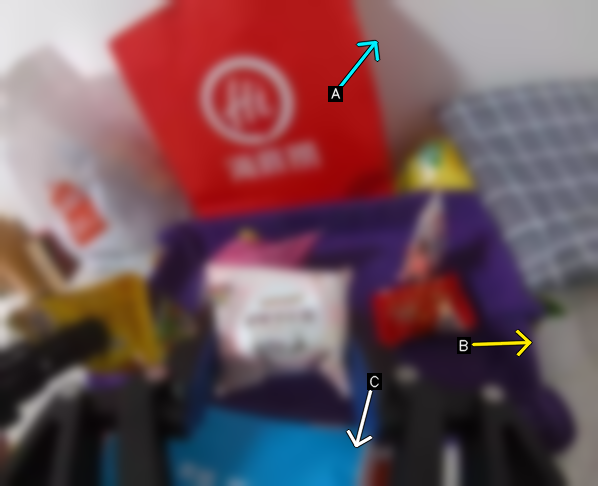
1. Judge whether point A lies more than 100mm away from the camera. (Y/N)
Y.
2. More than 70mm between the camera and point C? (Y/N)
Y.
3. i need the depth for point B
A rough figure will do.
That's 137mm.
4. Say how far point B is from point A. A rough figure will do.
Approximately 320mm.
